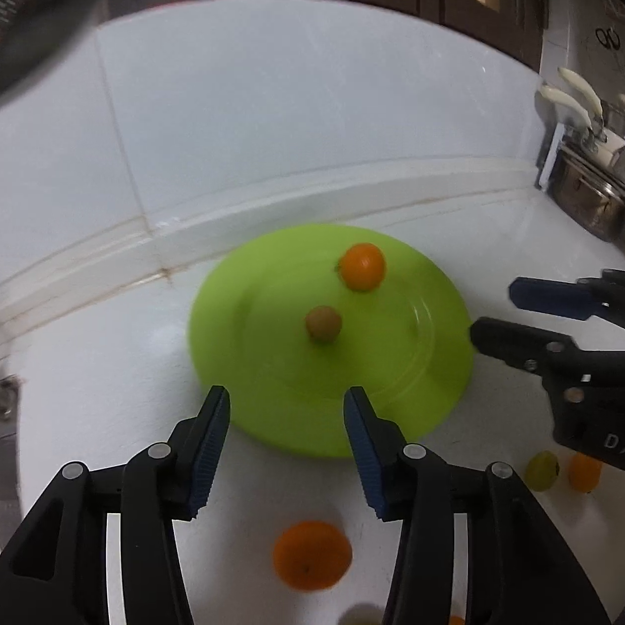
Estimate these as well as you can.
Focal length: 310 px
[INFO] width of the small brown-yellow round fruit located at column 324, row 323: 26 mm
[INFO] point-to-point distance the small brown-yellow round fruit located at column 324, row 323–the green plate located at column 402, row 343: 63 mm
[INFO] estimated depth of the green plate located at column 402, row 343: 217 mm
